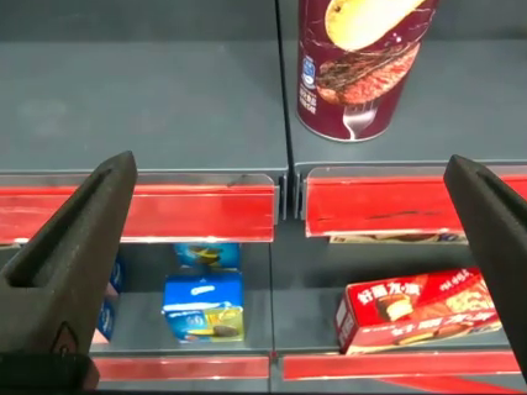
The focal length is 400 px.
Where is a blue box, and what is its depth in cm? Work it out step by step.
Pixel: (201, 303)
Edges: (163, 307), (242, 307)
Apparent size = 242 - 163 = 79 px
Real size ≈ 8.9 cm
Distance from the camera = focal length × real size / apparent size = 400 × 8.9 / 79 = 45.1 cm
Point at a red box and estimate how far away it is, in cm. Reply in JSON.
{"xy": [416, 309], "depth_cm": 47.2}
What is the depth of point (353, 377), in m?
0.551
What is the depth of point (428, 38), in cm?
31.6
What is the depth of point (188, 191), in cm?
23.6
